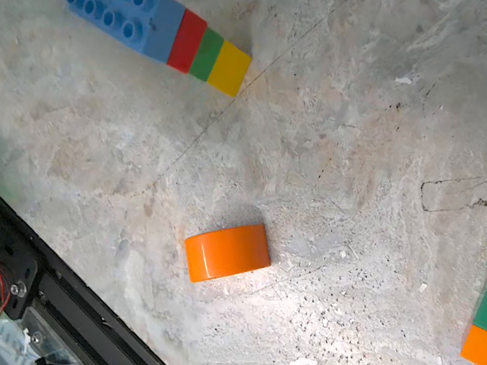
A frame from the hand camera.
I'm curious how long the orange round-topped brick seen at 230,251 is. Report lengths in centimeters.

6.0 centimeters

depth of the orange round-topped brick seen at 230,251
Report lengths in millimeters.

293 millimeters

